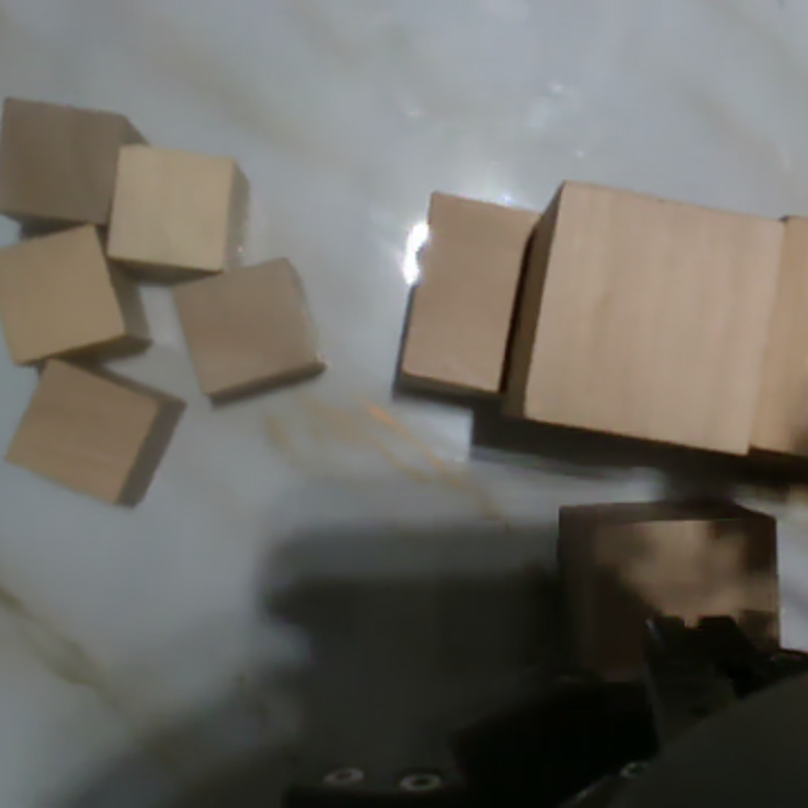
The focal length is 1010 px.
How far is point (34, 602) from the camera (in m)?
0.28
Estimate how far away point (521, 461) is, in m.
0.30
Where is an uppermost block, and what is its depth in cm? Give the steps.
Pixel: (52, 182)
Endpoints: (58, 223), (75, 108)
Size in the image = sqrt((75 - 58)^2 + (223 - 108)^2) = 116 px
Actual size ≈ 3.0 cm
Depth = focal length * actual size / size in the image = 1010 * 3.0 / 116 = 26.1 cm
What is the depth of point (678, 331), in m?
0.21
